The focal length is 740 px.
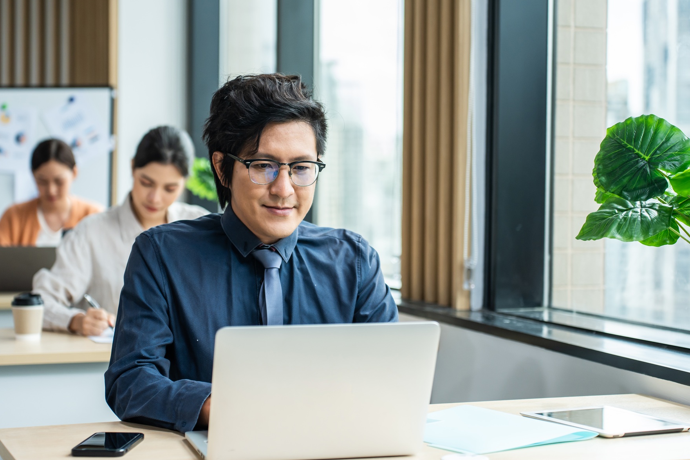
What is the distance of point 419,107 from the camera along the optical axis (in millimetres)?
2699

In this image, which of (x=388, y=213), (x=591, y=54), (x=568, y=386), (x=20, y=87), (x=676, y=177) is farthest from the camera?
(x=20, y=87)

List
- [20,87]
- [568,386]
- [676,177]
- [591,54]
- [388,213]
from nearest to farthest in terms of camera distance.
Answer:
[676,177], [568,386], [591,54], [388,213], [20,87]

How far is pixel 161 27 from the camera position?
5.11 meters

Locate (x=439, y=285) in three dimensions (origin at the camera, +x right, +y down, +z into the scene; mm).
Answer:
(330, 192, 2576)

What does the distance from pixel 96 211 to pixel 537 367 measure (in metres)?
2.95

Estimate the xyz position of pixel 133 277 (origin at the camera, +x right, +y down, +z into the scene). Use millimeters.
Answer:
(-424, 95, 1468)

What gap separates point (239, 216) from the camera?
157cm

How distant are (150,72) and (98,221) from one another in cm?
253

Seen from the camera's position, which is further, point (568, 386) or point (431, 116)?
point (431, 116)

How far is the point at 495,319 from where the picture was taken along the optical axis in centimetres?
229

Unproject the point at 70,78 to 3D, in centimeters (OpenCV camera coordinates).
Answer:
(-216, -119, 574)

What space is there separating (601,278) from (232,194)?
1277 millimetres

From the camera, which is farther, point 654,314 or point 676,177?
point 654,314

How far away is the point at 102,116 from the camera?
4.55 meters

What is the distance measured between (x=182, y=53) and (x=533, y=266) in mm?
3542

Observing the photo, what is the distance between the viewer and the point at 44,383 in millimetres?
2164

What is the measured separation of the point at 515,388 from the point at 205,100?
11.8ft

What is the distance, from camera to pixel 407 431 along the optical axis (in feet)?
3.72

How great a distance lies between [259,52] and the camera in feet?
16.0

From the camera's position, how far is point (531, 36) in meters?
2.40

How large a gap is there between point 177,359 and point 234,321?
14cm

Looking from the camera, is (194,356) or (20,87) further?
(20,87)
